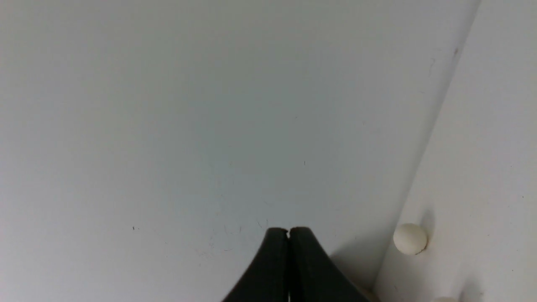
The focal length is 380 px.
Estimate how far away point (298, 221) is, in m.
0.593
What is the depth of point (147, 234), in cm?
57.5
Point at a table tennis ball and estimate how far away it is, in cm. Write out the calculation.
Pixel: (409, 235)
Opposite edges: (393, 239), (427, 239)
Size in pixels = 427 - 393 = 34 px
Actual size: about 4.2 cm
Distance from the camera = focal length * actual size / size in pixels = 380 * 4.2 / 34 = 46.9 cm
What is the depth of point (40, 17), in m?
0.497
